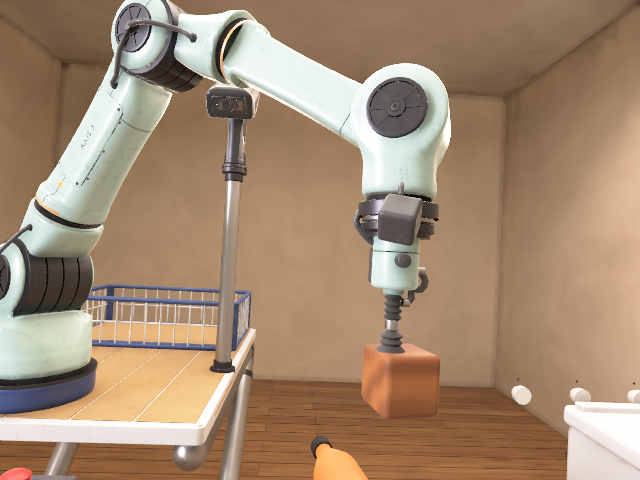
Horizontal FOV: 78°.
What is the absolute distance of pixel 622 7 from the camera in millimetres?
2451

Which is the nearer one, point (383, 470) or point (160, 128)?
point (383, 470)

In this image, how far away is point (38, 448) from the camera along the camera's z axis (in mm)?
2281

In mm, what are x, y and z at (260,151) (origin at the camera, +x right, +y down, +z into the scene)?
(-563, -837, 3746)

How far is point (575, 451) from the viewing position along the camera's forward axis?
0.96m

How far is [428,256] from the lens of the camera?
3813mm

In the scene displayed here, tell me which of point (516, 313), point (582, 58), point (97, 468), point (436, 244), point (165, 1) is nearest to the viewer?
point (165, 1)

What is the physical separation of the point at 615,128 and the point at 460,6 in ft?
4.11

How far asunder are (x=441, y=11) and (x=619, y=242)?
6.047ft

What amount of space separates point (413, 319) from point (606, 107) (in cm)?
224.7

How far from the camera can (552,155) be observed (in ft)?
10.28

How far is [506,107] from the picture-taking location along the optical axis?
153.25 inches

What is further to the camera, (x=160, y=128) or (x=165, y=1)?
(x=160, y=128)

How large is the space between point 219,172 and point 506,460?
3.16 metres

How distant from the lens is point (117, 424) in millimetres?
548

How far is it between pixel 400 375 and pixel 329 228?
3.45m

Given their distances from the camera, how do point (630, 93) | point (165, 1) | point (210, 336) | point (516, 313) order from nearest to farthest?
point (165, 1) < point (210, 336) < point (630, 93) < point (516, 313)

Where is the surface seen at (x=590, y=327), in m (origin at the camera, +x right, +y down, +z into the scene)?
(1.798, 0.582, 2.632)

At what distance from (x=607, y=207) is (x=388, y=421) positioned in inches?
81.82

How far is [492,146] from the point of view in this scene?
3.88 metres

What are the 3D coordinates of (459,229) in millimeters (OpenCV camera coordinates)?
(1352, -102, 3837)

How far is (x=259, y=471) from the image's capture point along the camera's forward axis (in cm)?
216.9

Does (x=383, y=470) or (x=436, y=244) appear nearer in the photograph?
(x=383, y=470)
